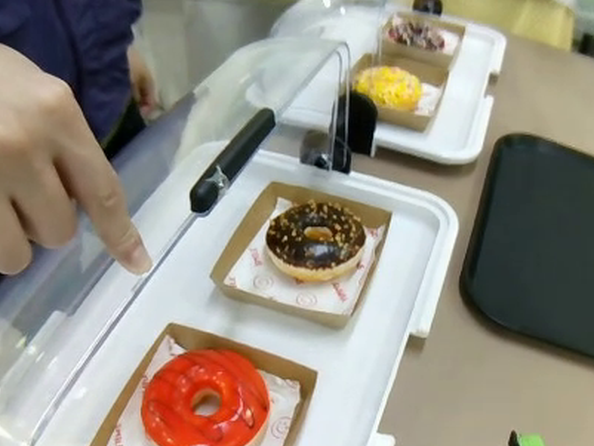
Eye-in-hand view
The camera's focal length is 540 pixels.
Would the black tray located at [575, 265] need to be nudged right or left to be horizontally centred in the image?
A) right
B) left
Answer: B
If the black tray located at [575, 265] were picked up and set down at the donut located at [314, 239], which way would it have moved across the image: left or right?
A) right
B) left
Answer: B
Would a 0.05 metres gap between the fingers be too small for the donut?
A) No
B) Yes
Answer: B
